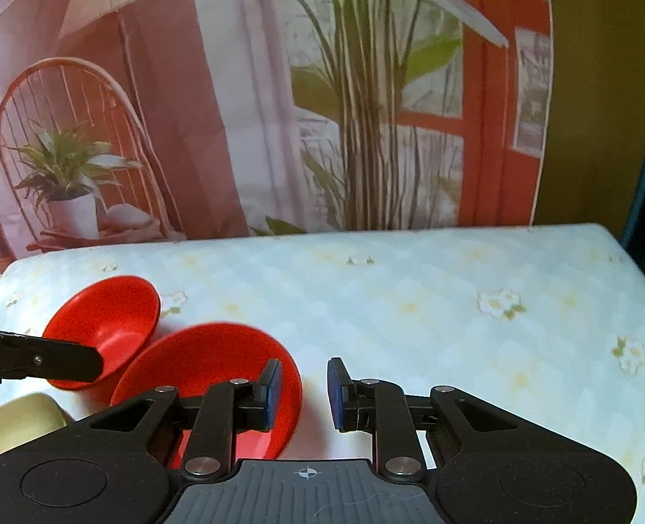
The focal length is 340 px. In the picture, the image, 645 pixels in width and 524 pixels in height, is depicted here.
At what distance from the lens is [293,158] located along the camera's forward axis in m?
0.406

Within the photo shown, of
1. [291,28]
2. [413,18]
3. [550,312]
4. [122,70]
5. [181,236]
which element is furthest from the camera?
[181,236]

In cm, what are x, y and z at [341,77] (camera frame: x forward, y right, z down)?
(33.5, 2.3, -20.3)

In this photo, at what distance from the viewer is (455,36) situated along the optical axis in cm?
28.2

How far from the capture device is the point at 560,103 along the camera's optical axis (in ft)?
0.977

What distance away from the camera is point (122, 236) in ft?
1.680

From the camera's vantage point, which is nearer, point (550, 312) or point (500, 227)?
point (550, 312)

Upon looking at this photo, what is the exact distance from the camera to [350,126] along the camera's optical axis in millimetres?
369

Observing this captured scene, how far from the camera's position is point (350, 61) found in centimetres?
32.1

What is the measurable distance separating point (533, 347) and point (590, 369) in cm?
5.5

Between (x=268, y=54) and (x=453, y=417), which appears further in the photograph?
(x=268, y=54)

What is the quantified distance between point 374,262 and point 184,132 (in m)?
0.294

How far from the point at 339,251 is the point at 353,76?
193 millimetres

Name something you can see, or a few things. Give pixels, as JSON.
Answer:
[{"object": "gold plate", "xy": [10, 428]}]

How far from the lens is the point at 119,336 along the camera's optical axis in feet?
0.861

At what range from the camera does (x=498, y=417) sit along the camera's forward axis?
0.225 feet

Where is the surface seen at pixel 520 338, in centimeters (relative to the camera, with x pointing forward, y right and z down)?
(23.4, 15.9, 5.8)

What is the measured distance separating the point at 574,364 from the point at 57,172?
73.7 cm
